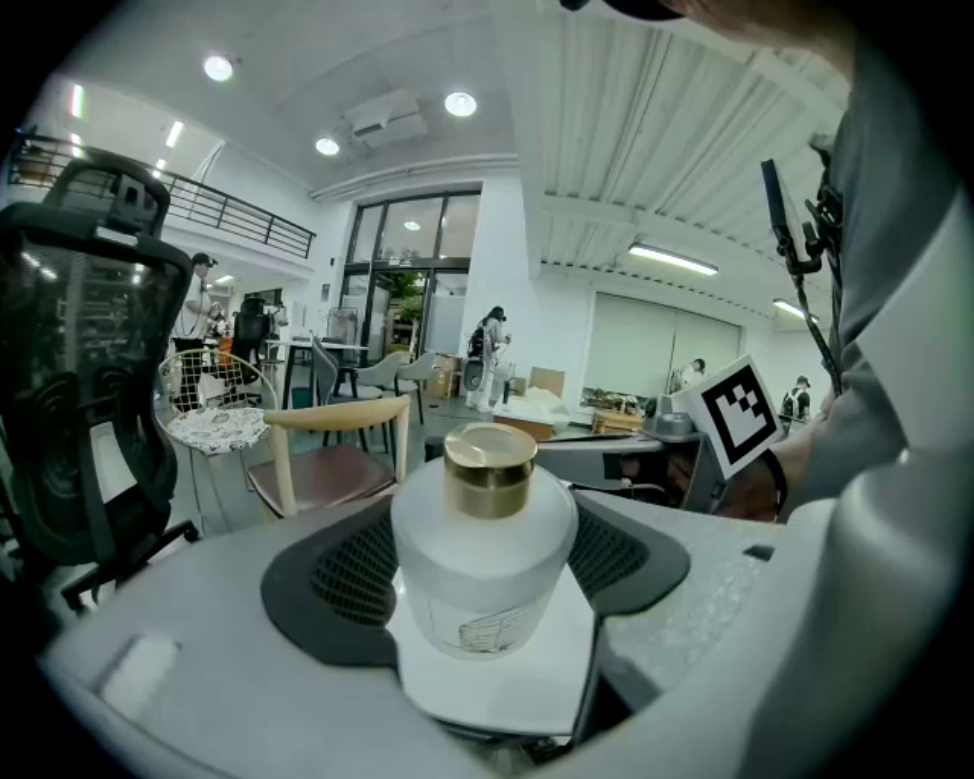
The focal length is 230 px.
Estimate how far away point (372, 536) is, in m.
0.06
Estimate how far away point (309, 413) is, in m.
0.36
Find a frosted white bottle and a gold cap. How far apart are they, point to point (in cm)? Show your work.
Frosted white bottle: pixel (484, 525), depth ≈ 6.2 cm
Gold cap: pixel (489, 458), depth ≈ 6.1 cm
Offset in the image plane ≈ 2.1 cm
Depth offset = 6.2 − 6.1 = 0.1 cm
Total distance = √(offset in the image plane² + depth offset²) = √(2.1² + 0.1²) = 2.1 cm
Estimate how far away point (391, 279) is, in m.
4.72
